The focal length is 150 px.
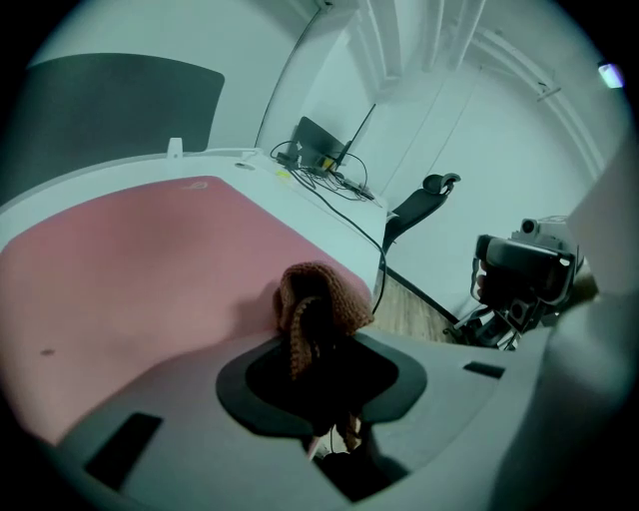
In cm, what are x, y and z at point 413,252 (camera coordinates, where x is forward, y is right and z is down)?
(165.4, 114.4, -2.4)

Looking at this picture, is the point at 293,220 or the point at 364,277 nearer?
the point at 364,277

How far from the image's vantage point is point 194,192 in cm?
20.7

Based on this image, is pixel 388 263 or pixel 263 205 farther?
pixel 388 263

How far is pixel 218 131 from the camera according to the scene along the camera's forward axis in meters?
0.505

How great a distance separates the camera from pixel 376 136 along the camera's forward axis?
4.199 feet

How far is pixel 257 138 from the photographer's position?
0.706 meters

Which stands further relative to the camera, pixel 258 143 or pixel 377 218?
pixel 258 143

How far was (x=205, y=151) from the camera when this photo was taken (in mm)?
347

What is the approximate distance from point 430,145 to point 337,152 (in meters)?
1.014

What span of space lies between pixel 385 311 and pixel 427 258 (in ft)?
2.854

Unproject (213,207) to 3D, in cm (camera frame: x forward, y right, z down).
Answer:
(20.1, -16.5, -7.3)

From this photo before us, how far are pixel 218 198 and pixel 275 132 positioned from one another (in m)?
0.732

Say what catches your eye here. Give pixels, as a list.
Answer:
- cloth [318,300]

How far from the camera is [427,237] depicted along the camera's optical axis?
1523mm

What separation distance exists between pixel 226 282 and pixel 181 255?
60mm

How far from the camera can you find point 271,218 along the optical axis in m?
0.248

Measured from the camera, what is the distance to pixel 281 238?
21.8 cm
